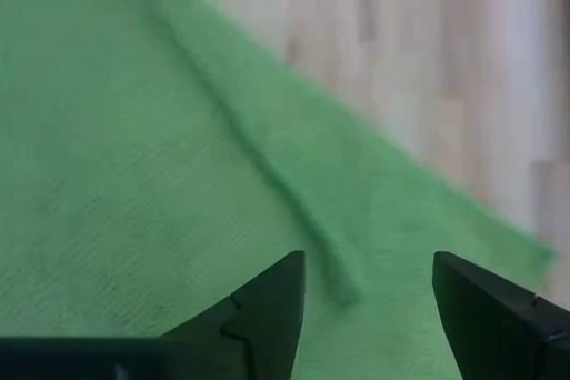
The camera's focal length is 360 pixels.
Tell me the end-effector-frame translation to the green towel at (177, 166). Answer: Left by 6.8 centimeters, up by 2.2 centimeters and forward by 3.1 centimeters
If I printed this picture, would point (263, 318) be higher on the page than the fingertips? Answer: No
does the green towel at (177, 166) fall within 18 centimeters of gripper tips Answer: Yes
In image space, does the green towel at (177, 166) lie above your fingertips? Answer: Yes
